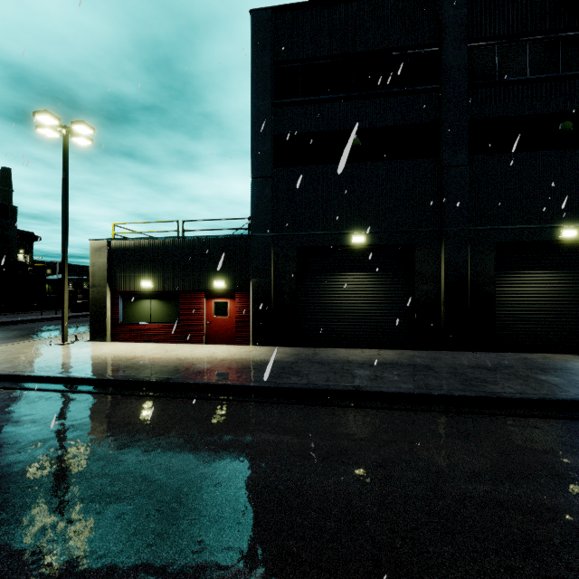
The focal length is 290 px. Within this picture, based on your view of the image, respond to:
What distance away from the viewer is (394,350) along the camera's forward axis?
38.4 ft

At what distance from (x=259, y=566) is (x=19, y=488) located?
352 centimetres

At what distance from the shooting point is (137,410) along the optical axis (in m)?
6.48

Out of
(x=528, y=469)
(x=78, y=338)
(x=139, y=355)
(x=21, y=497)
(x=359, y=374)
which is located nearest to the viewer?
(x=21, y=497)

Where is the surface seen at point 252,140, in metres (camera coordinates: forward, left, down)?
(12.84, 1.63, -6.60)

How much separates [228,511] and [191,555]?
0.63 meters

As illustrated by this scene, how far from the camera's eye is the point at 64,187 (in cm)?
1327

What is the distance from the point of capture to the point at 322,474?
13.8ft

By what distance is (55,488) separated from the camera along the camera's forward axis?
389cm

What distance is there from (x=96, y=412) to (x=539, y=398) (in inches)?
386

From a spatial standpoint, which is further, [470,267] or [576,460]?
[470,267]

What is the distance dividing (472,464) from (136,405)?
6780 mm

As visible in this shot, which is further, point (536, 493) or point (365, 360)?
point (365, 360)

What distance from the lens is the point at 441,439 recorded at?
519 centimetres

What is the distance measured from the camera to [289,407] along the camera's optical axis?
6625 mm

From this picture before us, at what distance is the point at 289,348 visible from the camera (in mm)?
12133

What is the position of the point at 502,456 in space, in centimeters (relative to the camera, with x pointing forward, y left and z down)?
(464, -342, 268)

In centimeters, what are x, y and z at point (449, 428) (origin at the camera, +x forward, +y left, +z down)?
(560, -309, 269)

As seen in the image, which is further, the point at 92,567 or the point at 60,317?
the point at 60,317

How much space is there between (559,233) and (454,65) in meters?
7.89

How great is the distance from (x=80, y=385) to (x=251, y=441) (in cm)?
581

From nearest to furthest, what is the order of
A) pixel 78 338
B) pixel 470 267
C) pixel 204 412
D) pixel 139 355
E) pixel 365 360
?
pixel 204 412, pixel 365 360, pixel 139 355, pixel 470 267, pixel 78 338

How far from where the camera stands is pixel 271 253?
41.7 feet
